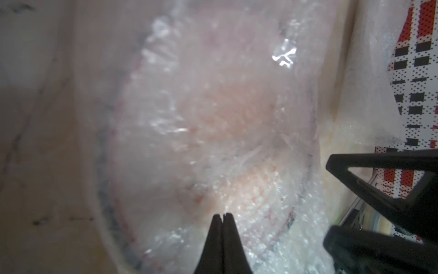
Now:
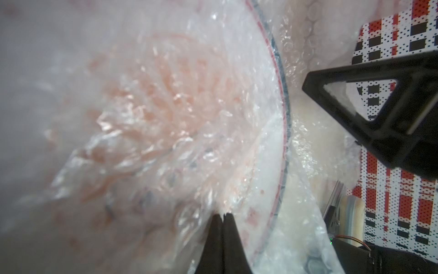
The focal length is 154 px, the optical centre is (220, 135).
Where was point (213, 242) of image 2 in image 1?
on the gripper
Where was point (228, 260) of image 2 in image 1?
on the gripper
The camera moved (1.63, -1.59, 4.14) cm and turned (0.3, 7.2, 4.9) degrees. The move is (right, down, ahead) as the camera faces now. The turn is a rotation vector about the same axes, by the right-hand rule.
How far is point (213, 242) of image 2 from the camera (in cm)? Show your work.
Match in image 1: it moves with the camera, so can't triangulate
Depth ≈ 7.0 cm
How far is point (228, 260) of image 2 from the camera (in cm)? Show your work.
Match in image 1: it moves with the camera, so can't triangulate
Depth ≈ 6.1 cm
